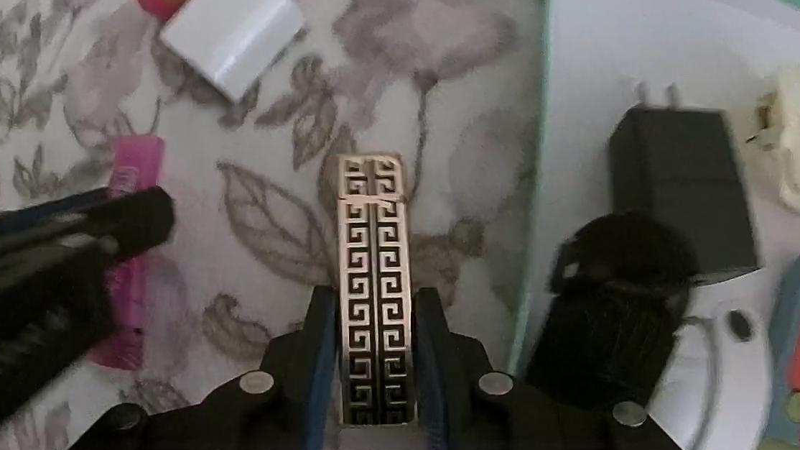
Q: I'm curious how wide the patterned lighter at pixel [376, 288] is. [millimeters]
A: 19 millimeters
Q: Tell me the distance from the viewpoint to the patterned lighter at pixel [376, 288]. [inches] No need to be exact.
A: 5 inches
